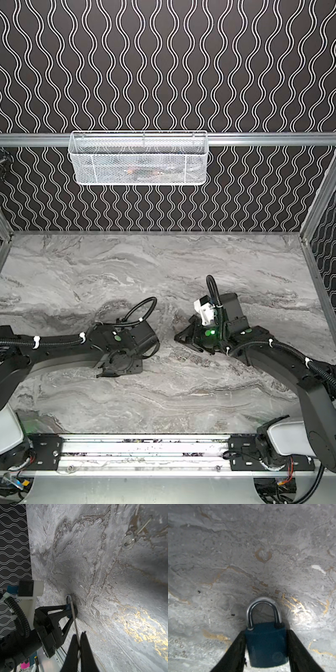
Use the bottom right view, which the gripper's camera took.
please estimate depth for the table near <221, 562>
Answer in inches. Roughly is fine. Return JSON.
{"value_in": 3}

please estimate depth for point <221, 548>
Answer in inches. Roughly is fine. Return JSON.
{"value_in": 3}

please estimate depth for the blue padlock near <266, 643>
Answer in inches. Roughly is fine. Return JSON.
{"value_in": 3}

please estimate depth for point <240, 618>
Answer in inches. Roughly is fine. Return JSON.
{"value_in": 4}

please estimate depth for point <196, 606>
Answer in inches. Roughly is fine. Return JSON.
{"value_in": 4}

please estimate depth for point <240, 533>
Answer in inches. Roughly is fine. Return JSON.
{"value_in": 3}

